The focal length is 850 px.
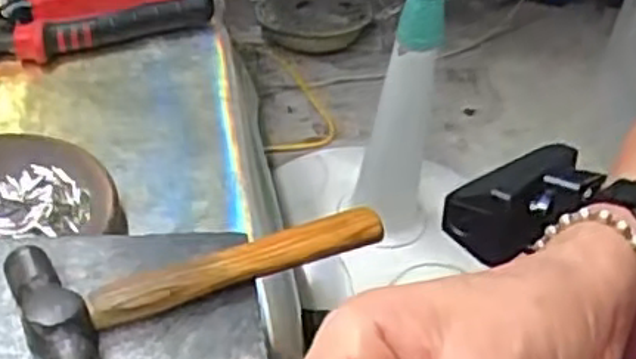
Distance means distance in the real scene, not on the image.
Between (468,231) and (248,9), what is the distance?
131.8cm

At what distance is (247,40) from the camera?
1518mm

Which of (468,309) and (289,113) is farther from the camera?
(289,113)

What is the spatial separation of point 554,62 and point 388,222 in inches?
22.99

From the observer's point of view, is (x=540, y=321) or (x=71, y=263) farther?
(x=71, y=263)

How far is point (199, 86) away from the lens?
0.538 meters

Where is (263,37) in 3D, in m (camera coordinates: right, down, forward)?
(-0.097, -0.251, 1.508)

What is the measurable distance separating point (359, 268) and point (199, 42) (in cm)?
56.9

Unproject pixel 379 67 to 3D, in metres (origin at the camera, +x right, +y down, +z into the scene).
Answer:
(0.109, -0.199, 1.529)

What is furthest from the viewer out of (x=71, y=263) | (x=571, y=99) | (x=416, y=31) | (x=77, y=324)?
(x=571, y=99)

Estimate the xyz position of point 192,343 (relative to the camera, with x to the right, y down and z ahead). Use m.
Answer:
(-0.048, 0.063, 0.321)

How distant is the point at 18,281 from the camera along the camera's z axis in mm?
316

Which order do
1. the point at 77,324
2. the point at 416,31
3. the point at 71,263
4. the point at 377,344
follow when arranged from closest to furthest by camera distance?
the point at 377,344 → the point at 77,324 → the point at 71,263 → the point at 416,31

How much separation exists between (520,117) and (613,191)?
108.0 centimetres

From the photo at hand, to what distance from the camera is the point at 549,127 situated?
1371 millimetres

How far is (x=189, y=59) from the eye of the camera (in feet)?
1.818

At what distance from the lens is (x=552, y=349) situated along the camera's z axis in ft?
0.795

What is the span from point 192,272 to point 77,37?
10.38 inches

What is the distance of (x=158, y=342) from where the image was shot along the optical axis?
1.049 ft

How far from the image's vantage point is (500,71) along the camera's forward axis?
1511mm

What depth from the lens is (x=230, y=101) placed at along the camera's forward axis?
1.722 ft

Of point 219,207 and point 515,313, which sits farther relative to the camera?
point 219,207

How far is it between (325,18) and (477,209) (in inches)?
47.09
